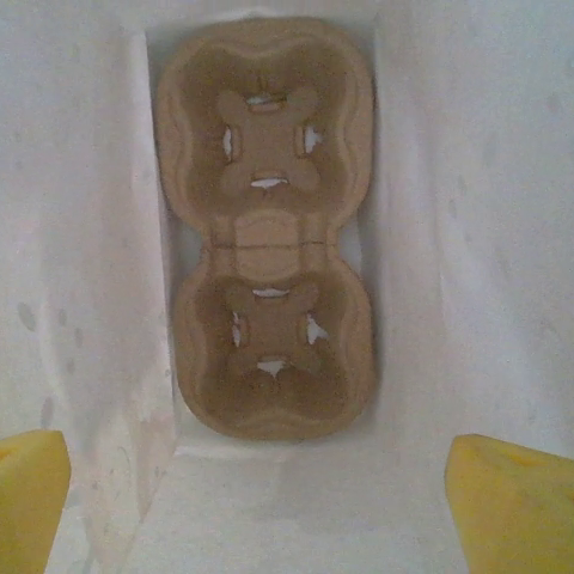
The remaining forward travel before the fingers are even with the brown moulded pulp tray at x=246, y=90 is 21.0 centimeters.
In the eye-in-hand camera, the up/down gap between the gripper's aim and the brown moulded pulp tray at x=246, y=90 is 5.3 centimeters up.
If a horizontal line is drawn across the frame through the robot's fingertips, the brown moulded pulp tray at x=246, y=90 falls above it.
